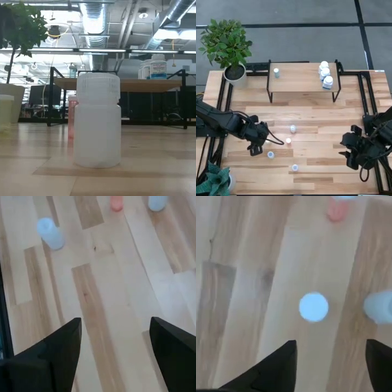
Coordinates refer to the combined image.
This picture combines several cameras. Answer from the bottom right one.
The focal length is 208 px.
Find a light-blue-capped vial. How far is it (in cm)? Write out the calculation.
Position in the image: (313, 306)
Edges: (299, 307), (329, 307)
Size in the image = 329 - 299 = 30 px
Actual size ≈ 2.6 cm
Distance from the camera = focal length × actual size / size in the image = 208 × 2.6 / 30 = 18.0 cm
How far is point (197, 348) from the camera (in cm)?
24.5
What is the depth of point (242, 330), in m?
0.246
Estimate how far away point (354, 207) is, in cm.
24.3
